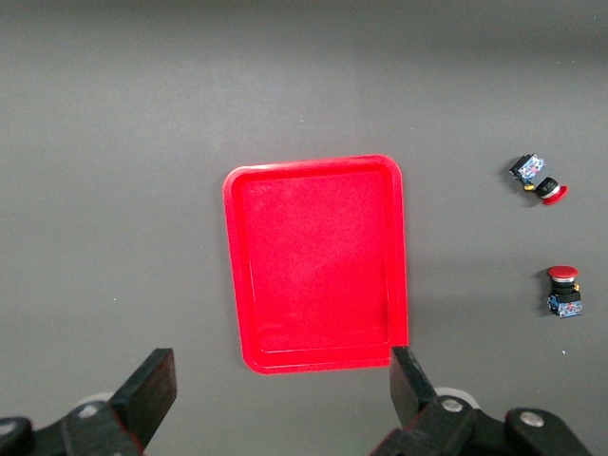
depth from camera for the spot at pixel (x=440, y=413) 10.2 cm
Calculate the distance from the spot at pixel (x=552, y=327) to the spot at pixel (x=492, y=37). 46.1 cm
What is the depth value of the spot at pixel (x=492, y=37)? 52.7 cm
what depth is the spot at pixel (x=281, y=299) at 58.9 cm
From the camera, how far is the spot at pixel (x=552, y=327)? 59.5 cm
